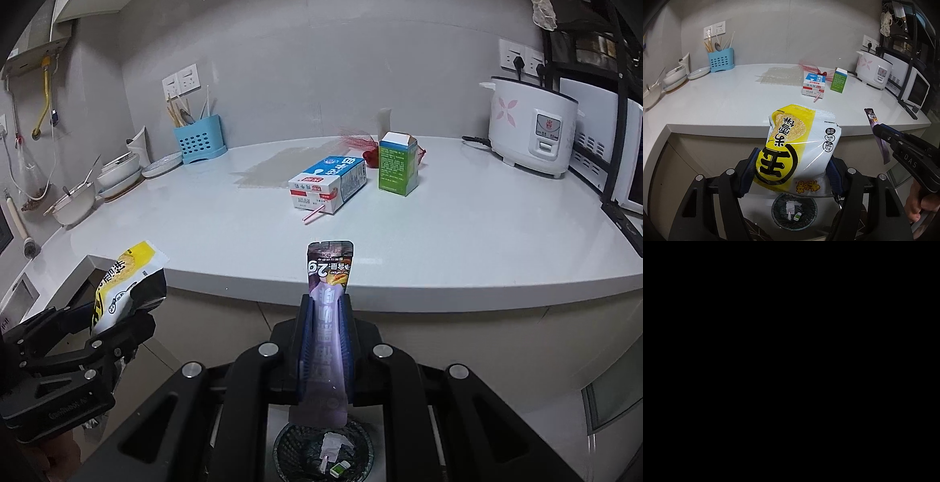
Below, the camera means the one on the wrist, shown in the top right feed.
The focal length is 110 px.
For a 8 cm opening, is the yellow-white snack bag at pixel <799, 146> narrow enough? -> yep
Is it the counter at pixel <721, 103> or the yellow-white snack bag at pixel <799, 146> that's farther from the camera? -> the counter
